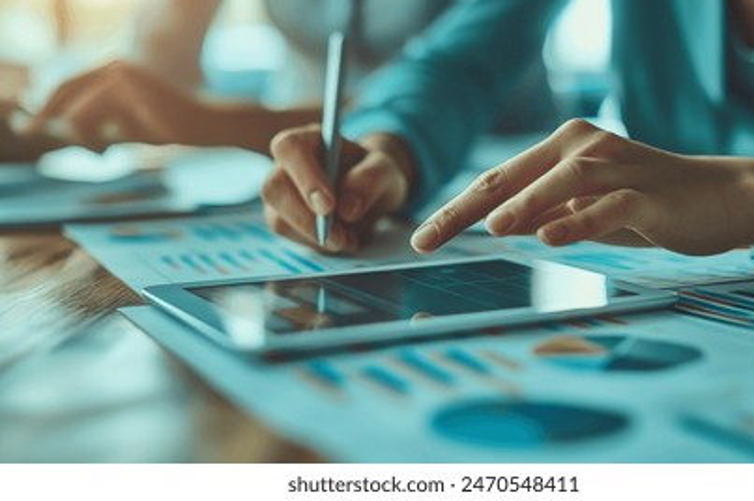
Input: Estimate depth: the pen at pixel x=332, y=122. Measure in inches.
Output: 32.5 in
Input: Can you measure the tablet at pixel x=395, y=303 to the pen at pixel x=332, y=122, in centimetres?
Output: 19.0 cm
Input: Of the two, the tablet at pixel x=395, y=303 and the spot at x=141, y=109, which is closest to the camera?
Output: the tablet at pixel x=395, y=303
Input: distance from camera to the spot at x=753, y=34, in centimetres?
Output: 104.2 cm
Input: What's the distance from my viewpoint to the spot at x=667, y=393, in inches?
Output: 22.3 in
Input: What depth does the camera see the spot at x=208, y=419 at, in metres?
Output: 0.558 m
